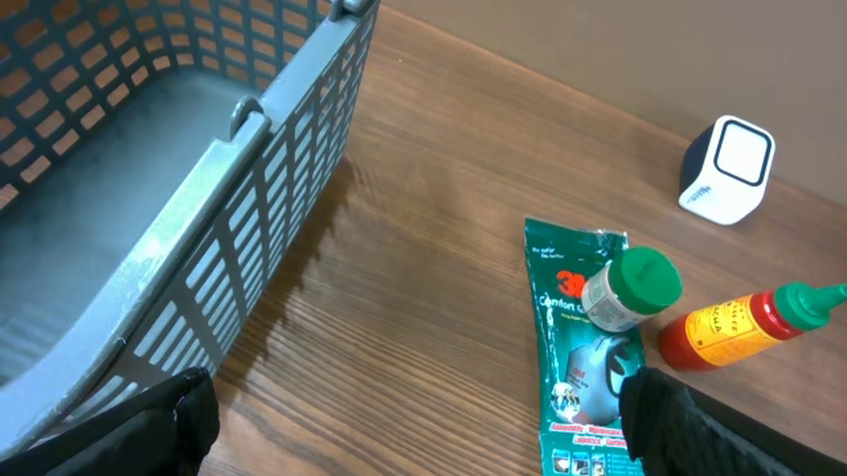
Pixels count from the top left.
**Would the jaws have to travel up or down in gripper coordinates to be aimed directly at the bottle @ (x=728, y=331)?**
It's down.

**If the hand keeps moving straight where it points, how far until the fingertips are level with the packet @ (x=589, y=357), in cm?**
The packet @ (x=589, y=357) is 27.7 centimetres ahead.

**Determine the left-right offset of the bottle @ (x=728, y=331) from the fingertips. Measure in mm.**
Something like 290 millimetres right.

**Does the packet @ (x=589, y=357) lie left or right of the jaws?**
Pretty sure it's right.

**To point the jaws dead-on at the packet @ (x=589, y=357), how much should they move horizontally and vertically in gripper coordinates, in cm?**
Move 17.2 centimetres right and 23.7 centimetres down.

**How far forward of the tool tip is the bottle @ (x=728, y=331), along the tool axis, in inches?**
It's 10.1 inches.

